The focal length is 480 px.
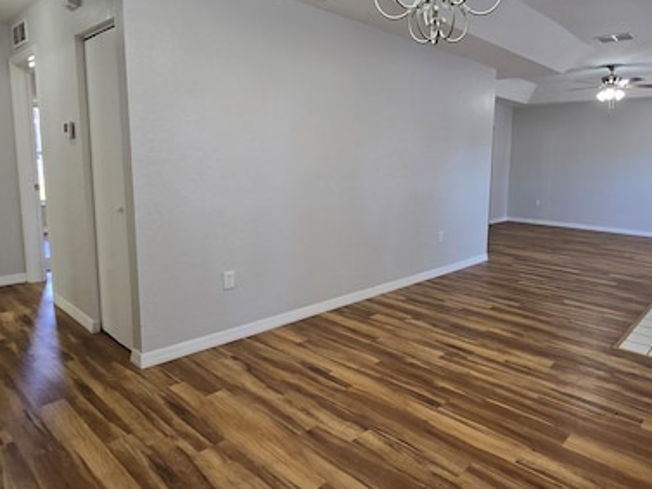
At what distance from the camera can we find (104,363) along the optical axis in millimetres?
3206

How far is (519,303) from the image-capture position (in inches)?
164

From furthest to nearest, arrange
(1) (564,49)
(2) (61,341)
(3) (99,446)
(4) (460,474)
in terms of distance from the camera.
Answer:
(1) (564,49), (2) (61,341), (3) (99,446), (4) (460,474)

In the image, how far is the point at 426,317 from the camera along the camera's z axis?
12.7 ft

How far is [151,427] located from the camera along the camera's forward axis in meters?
2.48

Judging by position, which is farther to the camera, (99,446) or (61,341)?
(61,341)

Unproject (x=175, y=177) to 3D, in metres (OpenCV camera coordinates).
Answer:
(-0.88, -0.42, 3.07)

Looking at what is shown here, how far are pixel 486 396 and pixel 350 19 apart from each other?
295 centimetres

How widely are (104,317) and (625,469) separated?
10.9 ft

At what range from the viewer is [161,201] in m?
3.05

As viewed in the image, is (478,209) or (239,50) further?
(478,209)

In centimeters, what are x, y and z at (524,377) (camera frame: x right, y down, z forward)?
(121, 80, 278)

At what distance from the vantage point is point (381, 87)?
4.11 m

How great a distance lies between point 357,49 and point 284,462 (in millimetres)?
3064

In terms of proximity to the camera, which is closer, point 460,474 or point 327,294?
point 460,474

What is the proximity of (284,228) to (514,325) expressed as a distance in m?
1.93

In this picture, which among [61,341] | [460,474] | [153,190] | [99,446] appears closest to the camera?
[460,474]

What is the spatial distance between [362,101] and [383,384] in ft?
7.67

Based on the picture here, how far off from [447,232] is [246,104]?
2.79 metres

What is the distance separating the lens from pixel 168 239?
3111 mm

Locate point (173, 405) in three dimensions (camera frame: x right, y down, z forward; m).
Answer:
(-0.76, 0.83, 2.67)

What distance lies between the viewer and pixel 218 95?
315cm

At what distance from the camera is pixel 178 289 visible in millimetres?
3203
